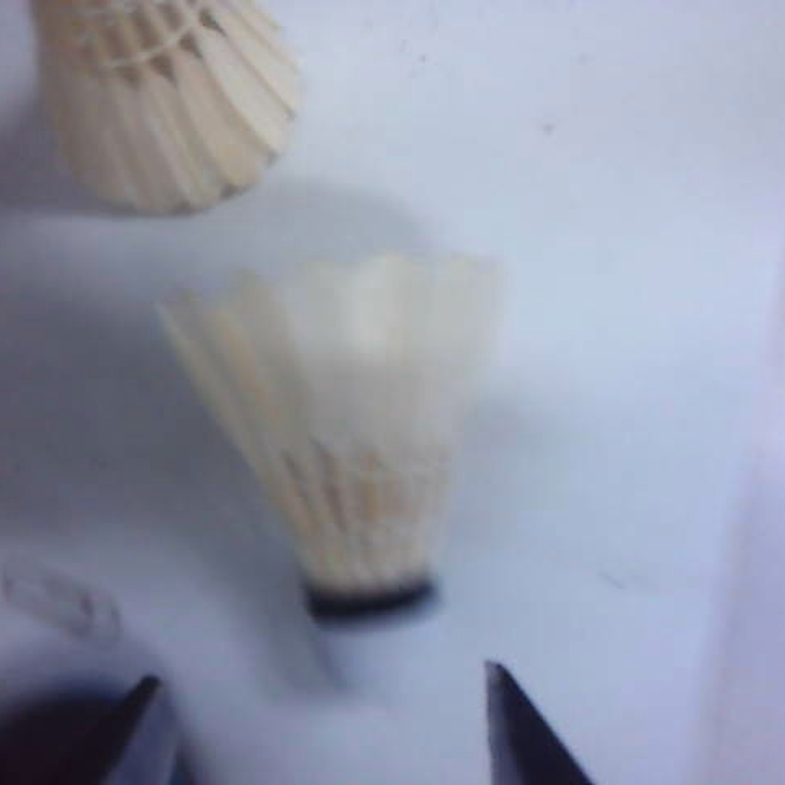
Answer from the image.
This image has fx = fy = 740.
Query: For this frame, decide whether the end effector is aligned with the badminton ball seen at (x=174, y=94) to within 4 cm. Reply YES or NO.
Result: NO
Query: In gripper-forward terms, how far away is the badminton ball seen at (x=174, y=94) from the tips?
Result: about 3.8 in
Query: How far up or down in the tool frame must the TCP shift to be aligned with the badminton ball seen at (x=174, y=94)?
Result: up 2.3 in
